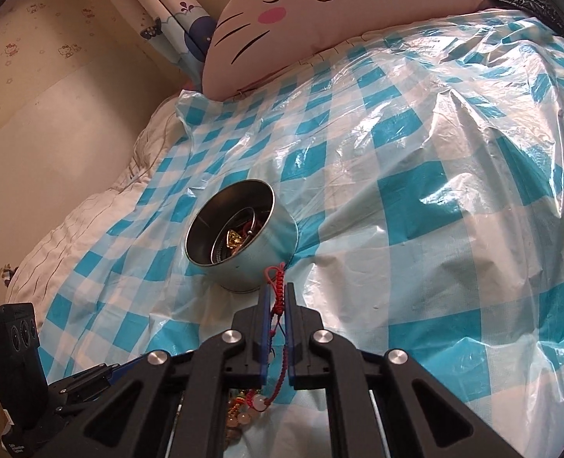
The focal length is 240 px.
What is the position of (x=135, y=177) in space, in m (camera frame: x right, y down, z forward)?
(-0.472, -0.170, 0.655)

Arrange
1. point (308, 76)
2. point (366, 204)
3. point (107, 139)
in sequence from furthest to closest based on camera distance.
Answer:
point (107, 139)
point (308, 76)
point (366, 204)

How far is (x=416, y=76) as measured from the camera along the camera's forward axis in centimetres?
24.4

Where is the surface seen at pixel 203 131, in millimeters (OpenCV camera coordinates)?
(-237, -299, 653)

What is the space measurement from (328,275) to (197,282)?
14.5 cm

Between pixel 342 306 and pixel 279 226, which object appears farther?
pixel 279 226

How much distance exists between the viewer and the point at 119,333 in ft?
0.796

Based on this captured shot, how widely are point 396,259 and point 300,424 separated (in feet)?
0.377

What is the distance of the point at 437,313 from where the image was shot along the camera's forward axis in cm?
10.5

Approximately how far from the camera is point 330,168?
0.236m

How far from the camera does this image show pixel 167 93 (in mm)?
1003

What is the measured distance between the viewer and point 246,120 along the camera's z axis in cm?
58.6

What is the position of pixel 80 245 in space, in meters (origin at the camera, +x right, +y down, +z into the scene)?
(-0.412, 0.031, 0.359)

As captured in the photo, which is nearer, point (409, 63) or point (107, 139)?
point (409, 63)

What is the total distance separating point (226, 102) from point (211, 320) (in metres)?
0.767

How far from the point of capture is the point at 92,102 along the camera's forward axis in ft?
2.113

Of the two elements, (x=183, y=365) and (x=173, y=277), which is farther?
(x=173, y=277)

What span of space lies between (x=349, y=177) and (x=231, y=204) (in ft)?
0.404

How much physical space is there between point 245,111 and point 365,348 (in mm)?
697

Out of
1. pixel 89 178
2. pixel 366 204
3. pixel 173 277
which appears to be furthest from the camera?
pixel 89 178

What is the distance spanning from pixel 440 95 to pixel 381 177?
12.6cm

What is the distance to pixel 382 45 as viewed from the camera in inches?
17.12

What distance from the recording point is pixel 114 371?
137 mm
